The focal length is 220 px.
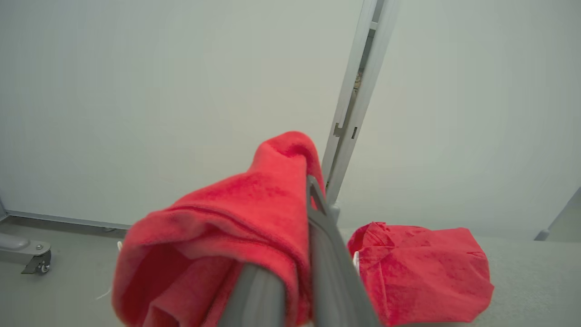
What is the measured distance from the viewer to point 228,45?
518 millimetres

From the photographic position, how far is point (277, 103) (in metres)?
0.588

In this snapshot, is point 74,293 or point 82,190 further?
point 82,190

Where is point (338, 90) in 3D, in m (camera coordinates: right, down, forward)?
(0.126, -0.237, 0.586)

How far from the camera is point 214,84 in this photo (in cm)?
55.5

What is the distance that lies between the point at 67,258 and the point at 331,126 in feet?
2.971

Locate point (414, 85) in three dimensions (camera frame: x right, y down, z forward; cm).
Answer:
(33.1, -25.4, 58.9)

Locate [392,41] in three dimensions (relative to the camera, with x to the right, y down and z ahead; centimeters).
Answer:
(25.1, -34.3, 54.0)

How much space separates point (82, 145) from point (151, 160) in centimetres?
18.7

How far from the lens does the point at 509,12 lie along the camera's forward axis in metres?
0.522

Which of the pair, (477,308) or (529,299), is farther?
(529,299)

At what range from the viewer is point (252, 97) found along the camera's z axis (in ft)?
1.890

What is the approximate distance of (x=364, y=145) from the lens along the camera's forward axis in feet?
2.147

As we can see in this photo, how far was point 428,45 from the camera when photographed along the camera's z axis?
1.802 feet

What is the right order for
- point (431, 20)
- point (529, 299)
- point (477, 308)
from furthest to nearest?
1. point (431, 20)
2. point (529, 299)
3. point (477, 308)

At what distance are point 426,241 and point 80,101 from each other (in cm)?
82.8

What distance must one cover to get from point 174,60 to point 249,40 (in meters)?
0.187

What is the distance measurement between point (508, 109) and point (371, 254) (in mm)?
715

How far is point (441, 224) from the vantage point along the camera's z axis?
0.805m

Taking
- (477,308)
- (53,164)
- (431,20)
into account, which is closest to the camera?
(477,308)

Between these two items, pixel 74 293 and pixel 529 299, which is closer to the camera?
pixel 529 299

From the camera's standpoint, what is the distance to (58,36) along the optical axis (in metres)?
0.476

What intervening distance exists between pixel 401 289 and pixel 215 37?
2.004 feet
